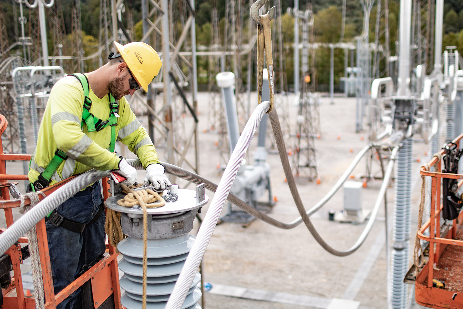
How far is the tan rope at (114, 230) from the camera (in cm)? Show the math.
Endpoints: (107, 207), (115, 247)
Actual size: about 26.9 cm
Size in pixels = sqrt((115 - 107)^2 + (247 - 207)^2) = 41 px
Focal length: about 490 px
Distance = focal length * actual size / size in pixels = 490 * 26.9 / 41 = 321.5 cm
